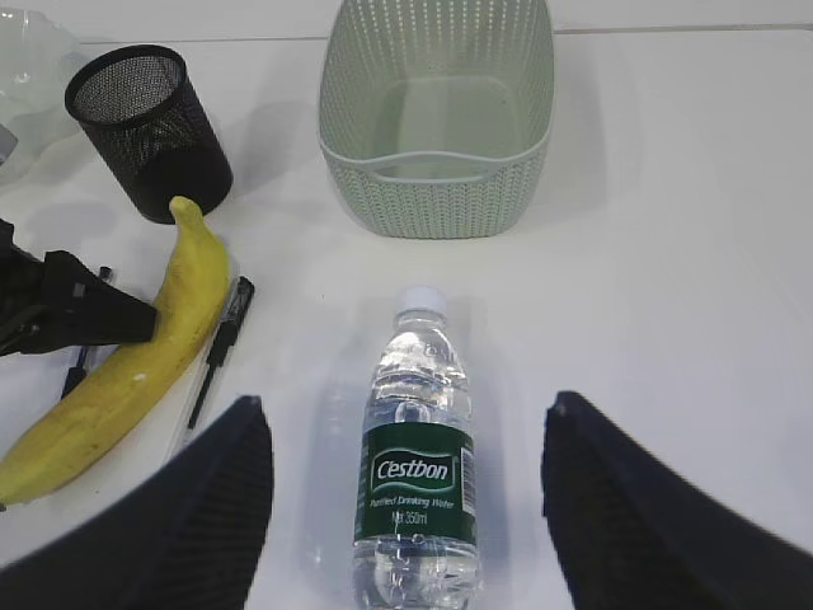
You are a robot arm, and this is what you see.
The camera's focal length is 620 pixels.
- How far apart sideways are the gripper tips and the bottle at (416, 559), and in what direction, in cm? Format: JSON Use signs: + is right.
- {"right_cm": 0.7}
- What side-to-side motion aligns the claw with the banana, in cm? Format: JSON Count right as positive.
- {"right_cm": -16.5}
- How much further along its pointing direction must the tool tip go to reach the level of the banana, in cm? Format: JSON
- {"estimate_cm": 21.7}
